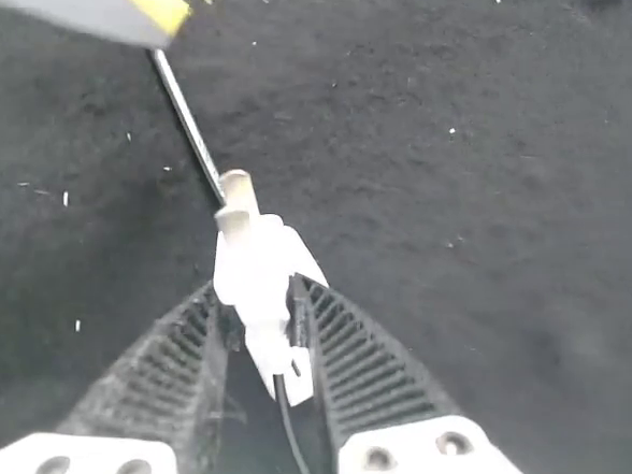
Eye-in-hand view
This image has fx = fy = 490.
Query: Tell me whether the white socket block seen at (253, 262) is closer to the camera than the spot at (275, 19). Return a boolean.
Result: true
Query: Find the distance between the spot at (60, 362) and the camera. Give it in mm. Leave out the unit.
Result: 148
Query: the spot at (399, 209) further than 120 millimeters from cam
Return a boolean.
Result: true
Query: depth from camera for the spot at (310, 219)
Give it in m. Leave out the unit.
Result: 0.171
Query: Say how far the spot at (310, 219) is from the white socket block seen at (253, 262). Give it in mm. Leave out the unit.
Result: 53
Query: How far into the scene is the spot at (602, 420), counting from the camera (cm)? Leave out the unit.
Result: 18.7
